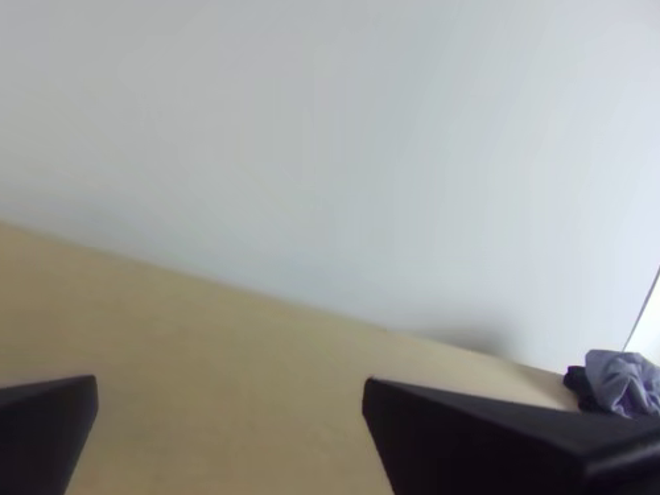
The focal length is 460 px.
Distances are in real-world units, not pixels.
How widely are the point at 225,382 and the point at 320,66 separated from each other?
466mm

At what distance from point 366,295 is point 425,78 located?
1.207 ft

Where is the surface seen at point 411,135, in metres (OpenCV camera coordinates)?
(0.133, -0.175, 0.700)

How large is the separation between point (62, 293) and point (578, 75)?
939mm

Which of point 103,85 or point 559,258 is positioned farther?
point 559,258

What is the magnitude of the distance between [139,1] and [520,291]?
0.848 meters

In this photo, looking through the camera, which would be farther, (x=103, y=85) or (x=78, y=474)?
(x=103, y=85)

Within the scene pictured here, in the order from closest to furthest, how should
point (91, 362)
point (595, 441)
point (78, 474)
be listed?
point (595, 441)
point (78, 474)
point (91, 362)

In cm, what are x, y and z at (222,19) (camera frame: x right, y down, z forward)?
(-13.3, -31.8, 56.2)

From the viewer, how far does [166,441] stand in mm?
255

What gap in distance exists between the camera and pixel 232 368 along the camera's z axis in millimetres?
375

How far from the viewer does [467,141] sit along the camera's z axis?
73.5 cm

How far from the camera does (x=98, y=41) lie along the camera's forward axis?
0.518 m

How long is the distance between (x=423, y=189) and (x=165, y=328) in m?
0.491

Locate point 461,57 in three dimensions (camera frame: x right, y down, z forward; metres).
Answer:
(0.228, -0.308, 0.684)

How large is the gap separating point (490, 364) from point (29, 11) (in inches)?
34.37

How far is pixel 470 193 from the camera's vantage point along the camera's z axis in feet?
2.520

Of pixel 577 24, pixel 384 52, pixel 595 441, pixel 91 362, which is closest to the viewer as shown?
pixel 595 441

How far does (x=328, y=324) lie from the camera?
56.6 centimetres

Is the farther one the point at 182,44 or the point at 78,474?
the point at 182,44

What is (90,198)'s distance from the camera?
58.2 cm

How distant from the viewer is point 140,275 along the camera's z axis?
47.0 cm

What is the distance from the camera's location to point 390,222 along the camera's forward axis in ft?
2.421
